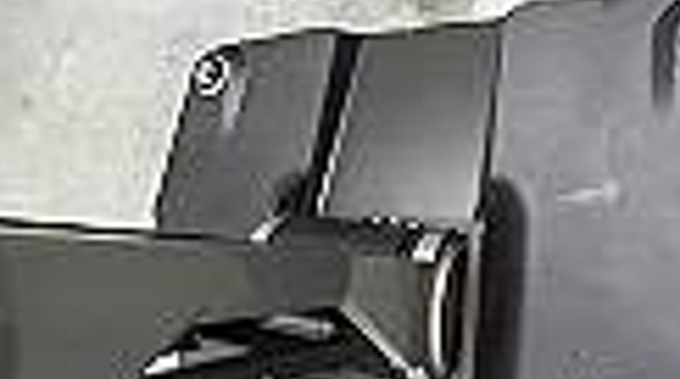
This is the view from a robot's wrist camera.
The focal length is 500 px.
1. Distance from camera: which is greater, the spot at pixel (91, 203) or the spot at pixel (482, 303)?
the spot at pixel (91, 203)
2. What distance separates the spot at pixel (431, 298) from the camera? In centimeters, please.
approx. 35.5 centimeters
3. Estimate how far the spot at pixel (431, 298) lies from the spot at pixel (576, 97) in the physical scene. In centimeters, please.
approx. 21.8 centimeters
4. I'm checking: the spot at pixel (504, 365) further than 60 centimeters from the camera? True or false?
false
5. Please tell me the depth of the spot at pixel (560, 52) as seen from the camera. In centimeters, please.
approx. 44.1 centimeters
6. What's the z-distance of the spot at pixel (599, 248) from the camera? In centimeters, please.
approx. 38.2 centimeters
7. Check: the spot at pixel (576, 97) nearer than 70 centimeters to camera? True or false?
true
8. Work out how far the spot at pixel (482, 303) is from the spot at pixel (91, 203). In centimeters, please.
approx. 102.9 centimeters
